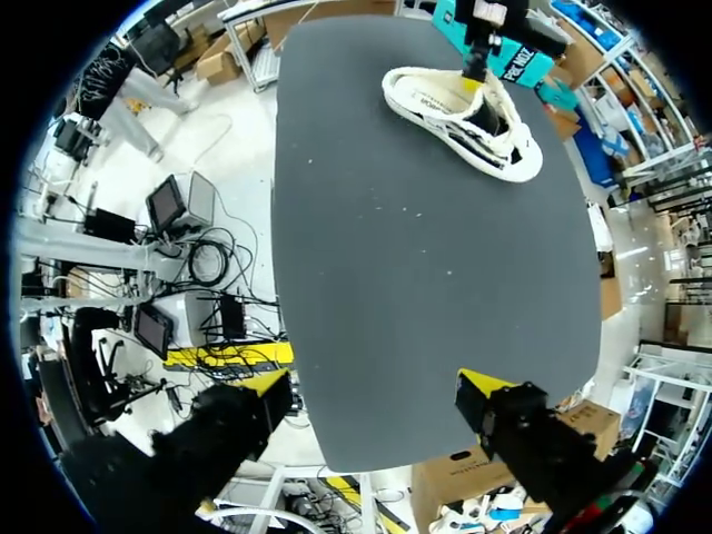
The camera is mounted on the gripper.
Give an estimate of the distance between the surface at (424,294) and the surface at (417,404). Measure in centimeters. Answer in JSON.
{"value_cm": 17.3}
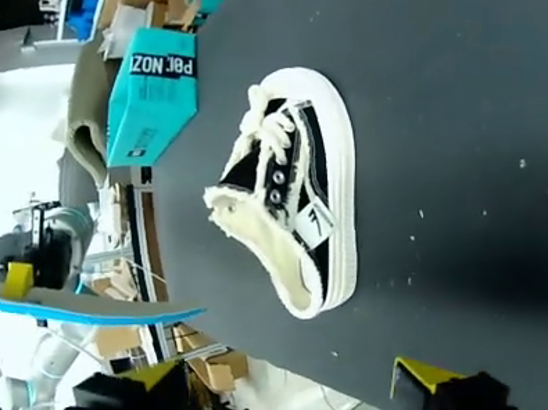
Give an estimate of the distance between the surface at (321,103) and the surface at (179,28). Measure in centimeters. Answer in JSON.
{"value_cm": 188.9}
